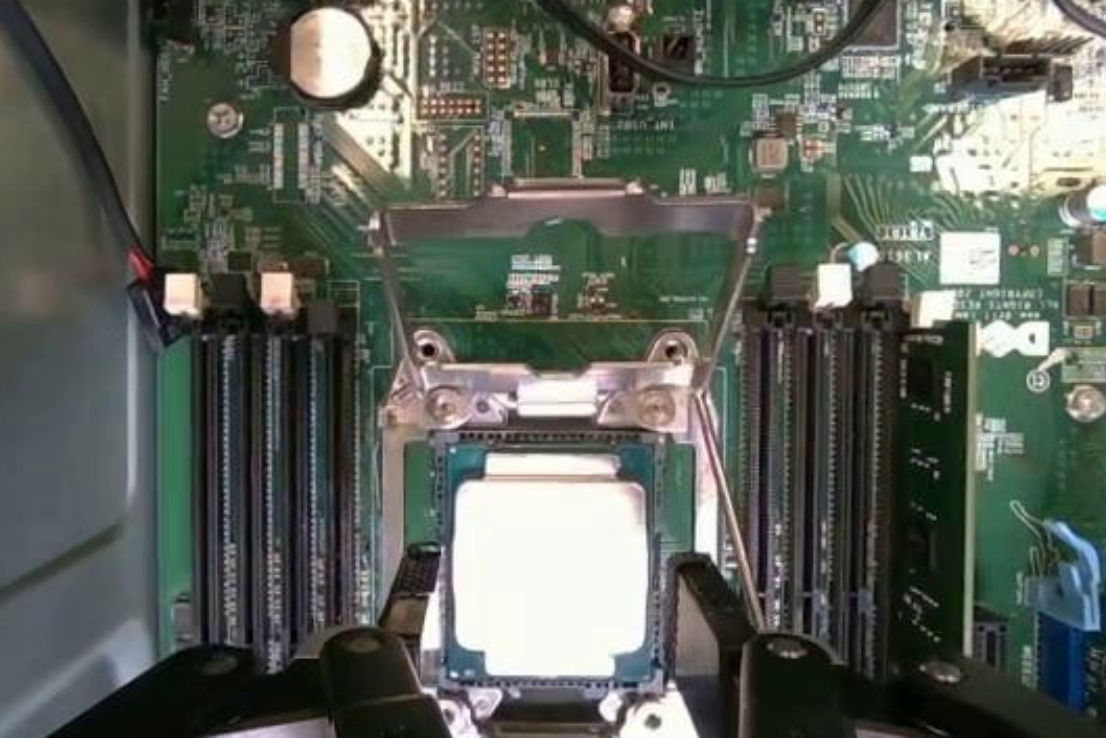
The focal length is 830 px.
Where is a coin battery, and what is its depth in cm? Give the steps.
Location: (329, 49)
Opposite edges: (272, 57), (381, 57)
Size in the image = 381 - 272 = 109 px
Real size: about 2.5 cm
Distance = focal length * real size / size in the image = 830 * 2.5 / 109 = 19.0 cm
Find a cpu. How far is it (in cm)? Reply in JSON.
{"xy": [550, 575], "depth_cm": 18.0}
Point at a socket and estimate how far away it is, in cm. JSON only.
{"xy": [546, 400], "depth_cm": 18.1}
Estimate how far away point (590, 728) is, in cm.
18.5
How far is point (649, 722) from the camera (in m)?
0.183
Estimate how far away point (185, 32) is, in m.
0.186
